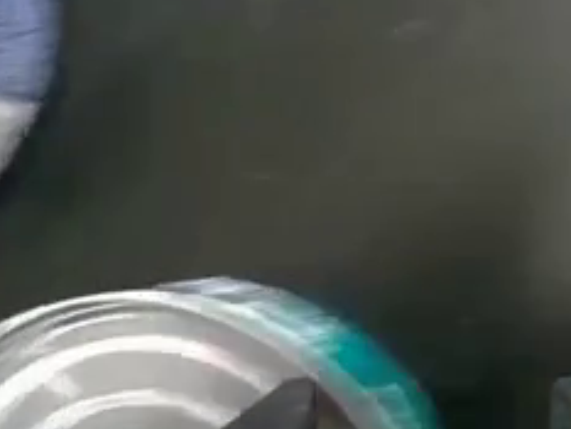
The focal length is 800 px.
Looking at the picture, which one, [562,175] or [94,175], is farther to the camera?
[94,175]

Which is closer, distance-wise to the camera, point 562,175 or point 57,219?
point 562,175

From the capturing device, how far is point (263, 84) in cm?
14.2

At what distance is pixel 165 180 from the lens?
0.147 meters

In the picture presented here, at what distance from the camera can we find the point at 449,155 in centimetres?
13.4

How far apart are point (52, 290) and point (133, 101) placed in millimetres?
39

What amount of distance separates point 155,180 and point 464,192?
56 mm

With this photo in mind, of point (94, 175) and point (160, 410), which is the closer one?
point (160, 410)

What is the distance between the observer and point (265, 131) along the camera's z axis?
14.2 cm

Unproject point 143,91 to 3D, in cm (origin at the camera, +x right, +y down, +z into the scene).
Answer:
(-2.5, -2.2, 14.8)

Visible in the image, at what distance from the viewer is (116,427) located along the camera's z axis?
0.389 ft

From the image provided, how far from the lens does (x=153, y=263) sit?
148 mm

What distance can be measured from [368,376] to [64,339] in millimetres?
46

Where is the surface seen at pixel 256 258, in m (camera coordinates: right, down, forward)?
(-0.005, 0.008, 0.143)

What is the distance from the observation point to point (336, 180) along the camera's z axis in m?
0.139

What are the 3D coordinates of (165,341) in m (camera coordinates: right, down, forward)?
(-0.017, 0.018, 0.115)

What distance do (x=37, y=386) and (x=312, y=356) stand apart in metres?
0.042

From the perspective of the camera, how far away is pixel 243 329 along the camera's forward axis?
0.367ft

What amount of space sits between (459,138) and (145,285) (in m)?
0.063

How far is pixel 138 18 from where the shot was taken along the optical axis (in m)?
0.148
